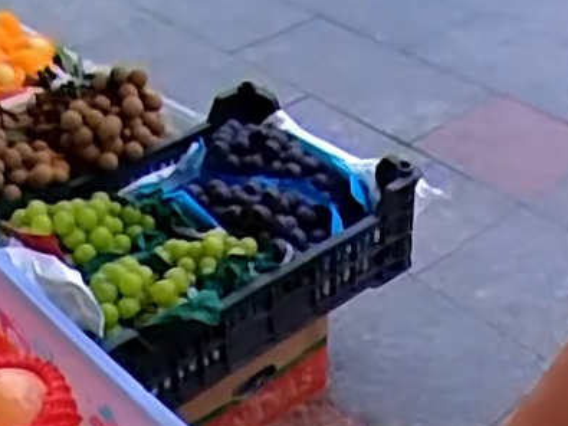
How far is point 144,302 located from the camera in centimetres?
102.6

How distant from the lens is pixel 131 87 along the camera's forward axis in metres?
1.324

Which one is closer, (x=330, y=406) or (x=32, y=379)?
(x=32, y=379)

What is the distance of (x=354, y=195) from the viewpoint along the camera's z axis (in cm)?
127.1

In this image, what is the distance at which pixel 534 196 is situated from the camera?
1704 millimetres

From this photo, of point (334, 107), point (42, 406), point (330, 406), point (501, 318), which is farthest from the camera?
point (334, 107)

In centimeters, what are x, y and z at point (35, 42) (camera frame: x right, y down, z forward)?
(-42.5, -29.1, 162.2)

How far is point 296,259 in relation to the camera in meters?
1.133

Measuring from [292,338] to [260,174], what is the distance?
0.729ft

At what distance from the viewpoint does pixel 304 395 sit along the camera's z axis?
52.07 inches

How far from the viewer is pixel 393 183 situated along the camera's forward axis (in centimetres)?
118.1

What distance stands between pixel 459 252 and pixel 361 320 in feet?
0.815

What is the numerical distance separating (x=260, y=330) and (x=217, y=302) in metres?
0.077

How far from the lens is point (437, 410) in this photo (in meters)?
1.344

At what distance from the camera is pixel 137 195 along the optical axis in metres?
1.272

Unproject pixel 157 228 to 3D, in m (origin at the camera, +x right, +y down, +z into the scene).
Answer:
(-0.166, 0.020, 1.242)

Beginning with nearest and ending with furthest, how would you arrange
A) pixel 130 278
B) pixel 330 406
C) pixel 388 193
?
pixel 130 278, pixel 388 193, pixel 330 406

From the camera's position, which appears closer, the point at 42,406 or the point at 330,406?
the point at 42,406

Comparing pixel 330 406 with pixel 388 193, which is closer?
pixel 388 193

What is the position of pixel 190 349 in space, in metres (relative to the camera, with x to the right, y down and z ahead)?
(-0.107, 0.156, 1.084)

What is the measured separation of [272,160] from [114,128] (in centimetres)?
22.5

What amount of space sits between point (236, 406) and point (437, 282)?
0.473 metres

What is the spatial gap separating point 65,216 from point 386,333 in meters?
0.545
